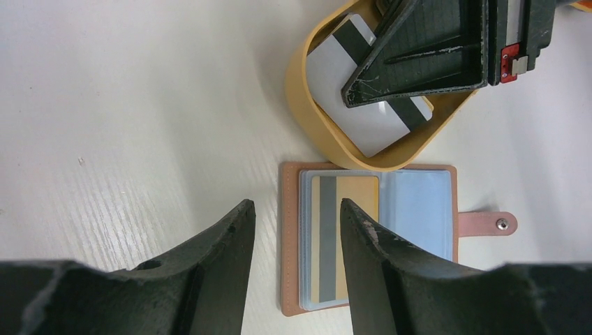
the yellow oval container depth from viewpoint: 18.2 centimeters
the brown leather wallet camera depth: 26.7 centimeters
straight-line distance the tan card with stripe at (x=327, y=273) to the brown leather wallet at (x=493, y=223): 16.5 centimeters
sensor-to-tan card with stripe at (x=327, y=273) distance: 21.1 centimeters
